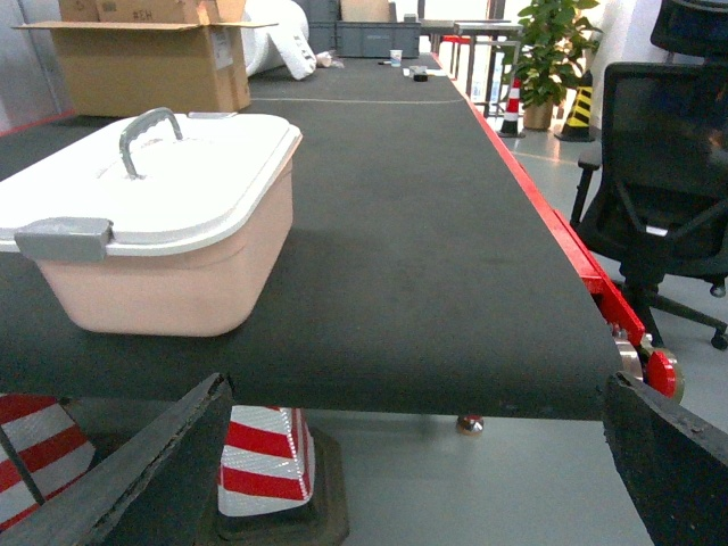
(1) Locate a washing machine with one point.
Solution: No washing machine in view.
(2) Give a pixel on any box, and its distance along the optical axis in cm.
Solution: (172, 286), 41.6 cm
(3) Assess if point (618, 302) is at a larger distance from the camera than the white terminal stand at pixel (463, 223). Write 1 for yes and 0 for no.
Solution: White terminal stand not visible.
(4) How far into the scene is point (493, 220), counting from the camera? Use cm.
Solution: 73.5
